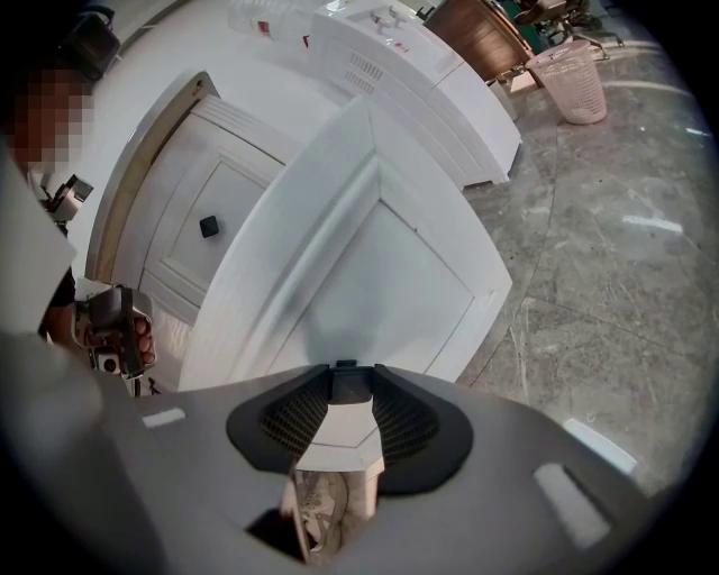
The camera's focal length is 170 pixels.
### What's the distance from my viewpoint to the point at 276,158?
About 232mm

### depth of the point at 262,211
About 82mm

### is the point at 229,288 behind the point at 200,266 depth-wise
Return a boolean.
False

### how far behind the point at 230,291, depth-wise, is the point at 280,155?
About 146mm

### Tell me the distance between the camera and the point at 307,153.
About 81mm

